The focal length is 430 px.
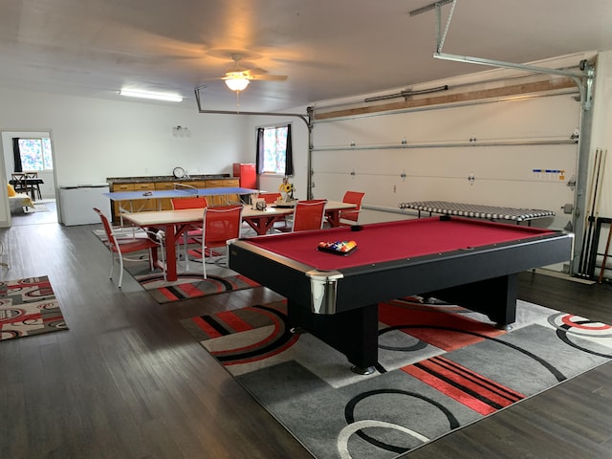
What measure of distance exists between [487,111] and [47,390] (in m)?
5.80

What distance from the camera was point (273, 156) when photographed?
11250 mm

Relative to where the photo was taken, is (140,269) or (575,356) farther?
(140,269)

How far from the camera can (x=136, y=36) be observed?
4.23 m

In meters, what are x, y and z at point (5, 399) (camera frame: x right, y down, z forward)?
(-1.80, 1.01, 2.56)

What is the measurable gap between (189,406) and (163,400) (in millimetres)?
189

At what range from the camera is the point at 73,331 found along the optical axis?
3.56 metres

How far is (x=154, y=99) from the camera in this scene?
9.39m

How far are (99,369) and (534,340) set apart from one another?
3203mm

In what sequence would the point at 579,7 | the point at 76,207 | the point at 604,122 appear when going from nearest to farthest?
the point at 579,7, the point at 604,122, the point at 76,207

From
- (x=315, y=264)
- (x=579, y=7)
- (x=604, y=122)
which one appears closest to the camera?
(x=315, y=264)

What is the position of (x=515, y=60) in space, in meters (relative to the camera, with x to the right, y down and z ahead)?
(2.54, -2.04, 5.18)

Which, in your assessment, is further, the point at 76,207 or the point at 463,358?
the point at 76,207

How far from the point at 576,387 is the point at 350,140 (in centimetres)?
637

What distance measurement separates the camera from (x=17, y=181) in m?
13.6

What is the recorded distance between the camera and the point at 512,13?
3.46m

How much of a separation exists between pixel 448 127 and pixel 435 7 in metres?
3.36

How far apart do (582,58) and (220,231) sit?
4533mm

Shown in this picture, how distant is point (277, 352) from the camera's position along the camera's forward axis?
315cm

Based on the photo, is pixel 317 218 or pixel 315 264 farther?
pixel 317 218

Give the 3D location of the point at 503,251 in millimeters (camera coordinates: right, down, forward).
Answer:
(1386, 151, 3012)

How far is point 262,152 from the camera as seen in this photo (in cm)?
1155

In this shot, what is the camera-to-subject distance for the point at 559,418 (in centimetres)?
237
